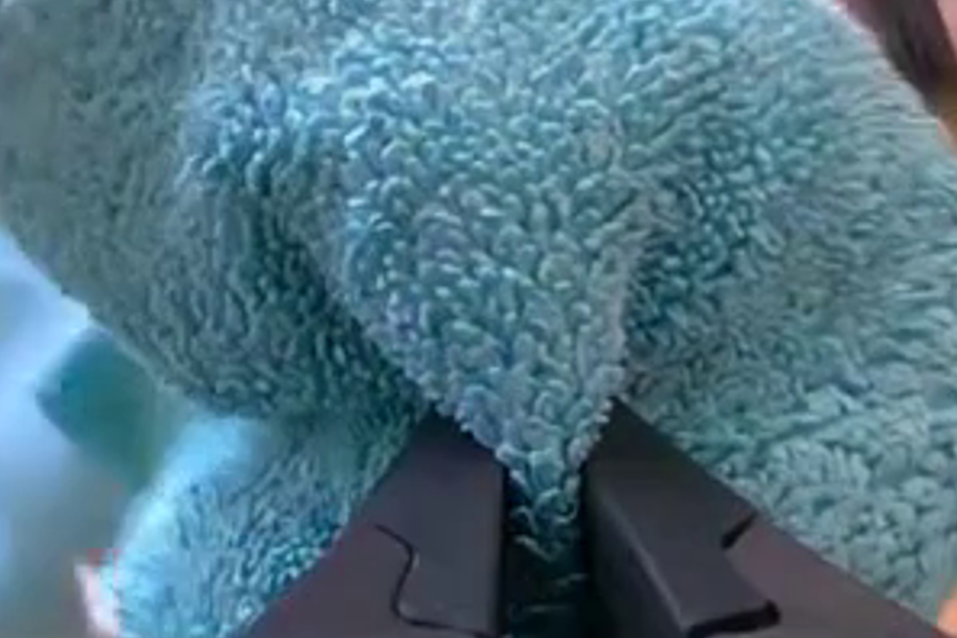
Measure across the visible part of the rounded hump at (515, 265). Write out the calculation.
Actual size ≈ 8.2 cm
Edges: (196, 400), (915, 97)
Apparent size = sqrt((915 - 196)^2 + (400 - 97)^2) = 780 px
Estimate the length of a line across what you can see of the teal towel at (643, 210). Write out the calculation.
Actual size ≈ 8.2 cm
Edges: (198, 399), (916, 95)
Apparent size = sqrt((916 - 198)^2 + (399 - 95)^2) = 780 px
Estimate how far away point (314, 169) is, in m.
0.098
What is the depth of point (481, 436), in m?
0.089
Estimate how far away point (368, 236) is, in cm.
9.5
